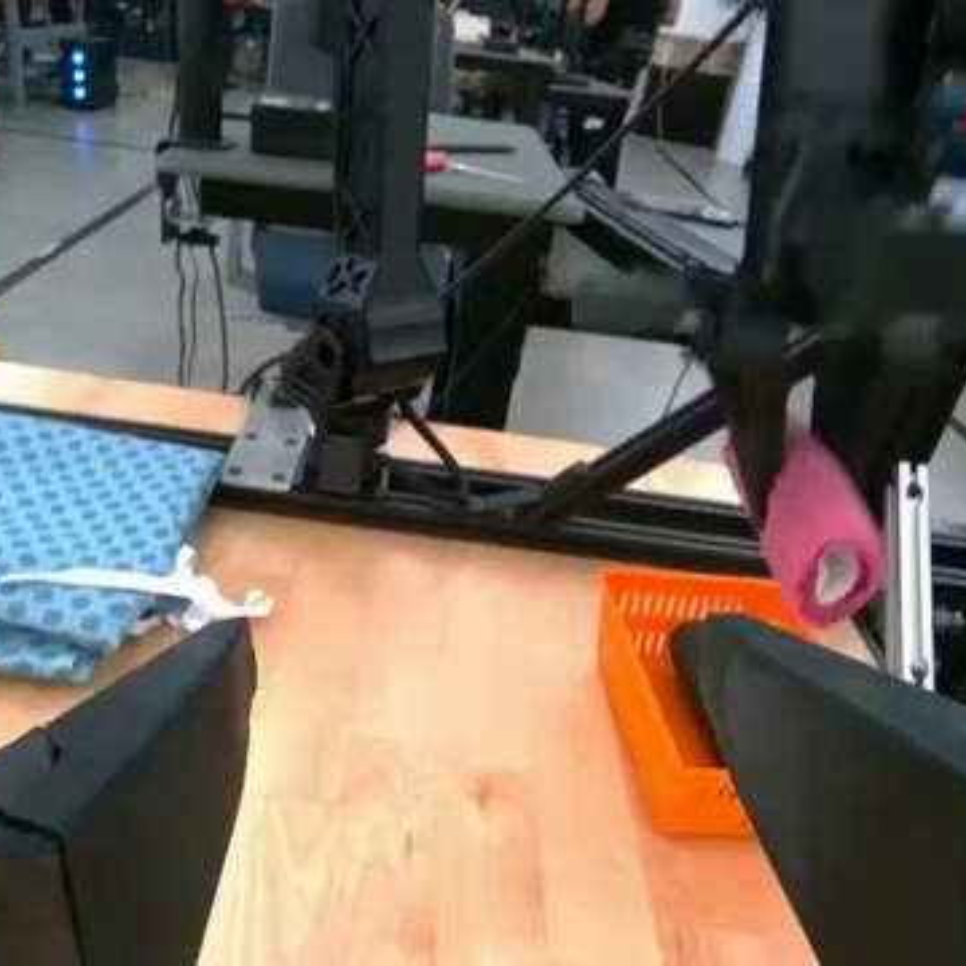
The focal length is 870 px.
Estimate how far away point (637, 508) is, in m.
0.66
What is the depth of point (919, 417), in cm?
56.2
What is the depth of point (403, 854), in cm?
39.2
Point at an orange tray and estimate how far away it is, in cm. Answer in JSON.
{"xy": [653, 602], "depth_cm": 51.2}
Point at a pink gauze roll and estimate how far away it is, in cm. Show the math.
Pixel: (819, 538)
Endpoints: (782, 471), (857, 611)
Span in the image = sqrt((857 - 782)^2 + (611 - 471)^2) = 159 px
True span ≈ 5.9 cm
Depth = focal length * true span / span in the image = 870 * 5.9 / 159 = 32.3 cm
